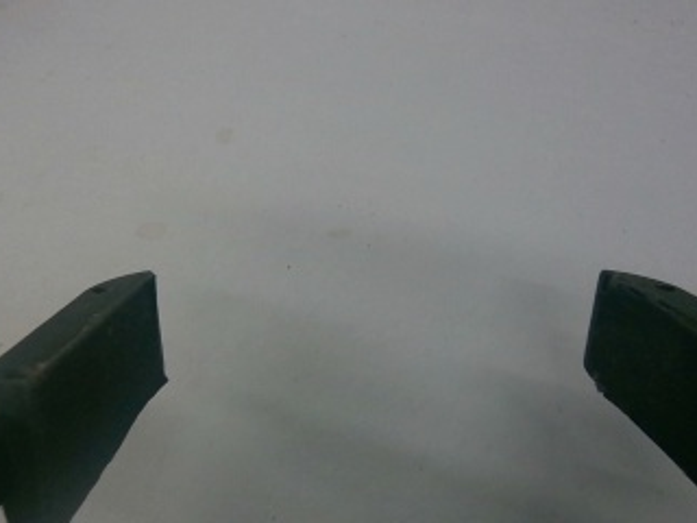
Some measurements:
Estimate how far from the lens the spot at pixel x=297, y=480 is.
[1] 11 inches
[2] 7 inches
[3] 4 inches
[4] 3 inches
[3]
What's the distance to the spot at pixel x=652, y=417 from the camera position, in inches? Roughly is fine.
3 inches
Which has more distance from the camera: the spot at pixel x=292, y=46 or the spot at pixel x=188, y=434?
[1] the spot at pixel x=188, y=434
[2] the spot at pixel x=292, y=46
[2]
Distance of the spot at pixel x=634, y=171 from the lens?
[1] 10 inches
[2] 6 inches
[2]
Given the spot at pixel x=303, y=251 and the spot at pixel x=360, y=382, return the one farther from the camera.
[1] the spot at pixel x=303, y=251
[2] the spot at pixel x=360, y=382
[1]
Give an estimate of the distance between the spot at pixel x=360, y=382 and the spot at pixel x=634, y=171.
[1] 18 inches
[2] 4 inches
[3] 2 inches
[4] 9 inches
[2]
How far is the spot at pixel x=652, y=417 from the spot at pixel x=297, y=480?
[1] 2 inches
[2] 3 inches
[2]
